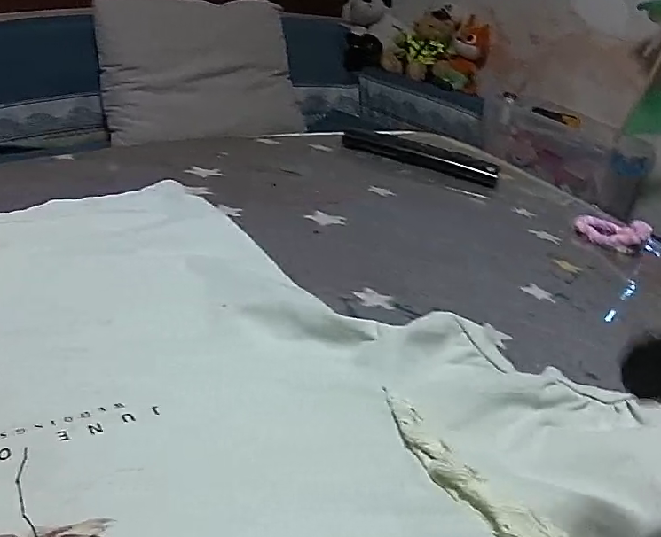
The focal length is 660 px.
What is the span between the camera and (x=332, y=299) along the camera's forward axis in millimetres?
371

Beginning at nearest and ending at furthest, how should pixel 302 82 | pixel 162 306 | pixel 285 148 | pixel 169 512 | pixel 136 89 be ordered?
1. pixel 169 512
2. pixel 162 306
3. pixel 285 148
4. pixel 136 89
5. pixel 302 82

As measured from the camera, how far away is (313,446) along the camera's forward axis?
0.25 metres

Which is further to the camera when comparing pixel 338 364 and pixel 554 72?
pixel 554 72

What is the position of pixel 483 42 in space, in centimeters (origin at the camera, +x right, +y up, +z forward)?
(50.3, 75.2, 205.0)

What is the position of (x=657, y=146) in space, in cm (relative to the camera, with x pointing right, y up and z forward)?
(88.2, 37.2, 164.2)

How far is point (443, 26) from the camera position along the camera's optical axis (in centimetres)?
210.4

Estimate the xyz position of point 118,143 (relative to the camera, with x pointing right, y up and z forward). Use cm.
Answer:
(-56.6, 36.4, 175.1)

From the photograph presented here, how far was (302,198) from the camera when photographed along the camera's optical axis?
52.4 cm

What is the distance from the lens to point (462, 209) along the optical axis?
569mm

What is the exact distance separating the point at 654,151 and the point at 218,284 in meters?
1.61

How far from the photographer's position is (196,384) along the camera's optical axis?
0.28 meters

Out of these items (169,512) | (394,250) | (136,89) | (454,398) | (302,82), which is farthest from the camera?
(302,82)

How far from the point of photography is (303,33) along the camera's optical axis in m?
2.13

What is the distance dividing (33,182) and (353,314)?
292mm

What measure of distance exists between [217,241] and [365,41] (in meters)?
1.99

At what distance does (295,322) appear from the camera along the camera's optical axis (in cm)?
32.2

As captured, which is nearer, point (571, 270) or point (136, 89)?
point (571, 270)

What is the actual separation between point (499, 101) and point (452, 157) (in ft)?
3.92

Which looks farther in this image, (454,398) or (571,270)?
(571,270)

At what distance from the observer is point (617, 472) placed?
0.25m

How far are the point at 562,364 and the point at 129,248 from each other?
0.26 meters

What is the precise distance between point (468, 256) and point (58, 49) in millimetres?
1635
